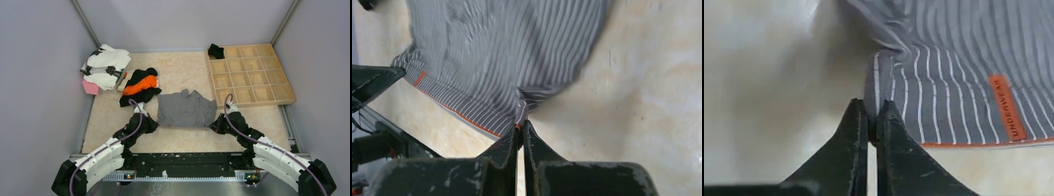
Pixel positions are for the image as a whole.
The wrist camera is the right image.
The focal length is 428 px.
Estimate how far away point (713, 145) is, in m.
0.145
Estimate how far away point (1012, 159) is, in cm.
22.0
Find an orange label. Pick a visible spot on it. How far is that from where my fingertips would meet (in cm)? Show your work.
Where the fingertips would meet: at (873, 111), depth: about 14.9 cm
Orange label: at (1005, 107), depth: about 18.6 cm
Forward = object depth - fingertip depth = 18.6 - 14.9 = 3.7 cm
Right of the fingertips: about 5.8 cm
Down from the fingertips: about 0.3 cm
Total distance = sqrt(forward^2 + right^2 + down^2) = sqrt(3.7^2 + 5.8^2 + 0.3^2) = 6.9 cm
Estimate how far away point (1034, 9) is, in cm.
20.8
